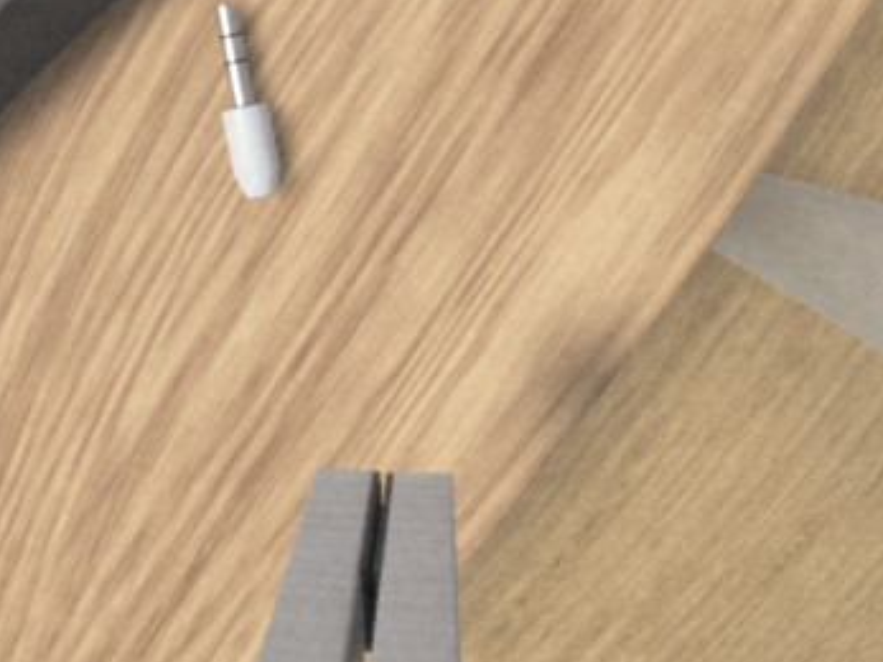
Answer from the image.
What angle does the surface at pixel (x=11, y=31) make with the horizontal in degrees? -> 90 deg.
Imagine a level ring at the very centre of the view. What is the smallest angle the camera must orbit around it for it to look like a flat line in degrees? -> 74 deg.
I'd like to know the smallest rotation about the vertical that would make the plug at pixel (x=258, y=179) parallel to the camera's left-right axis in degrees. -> 80 deg.
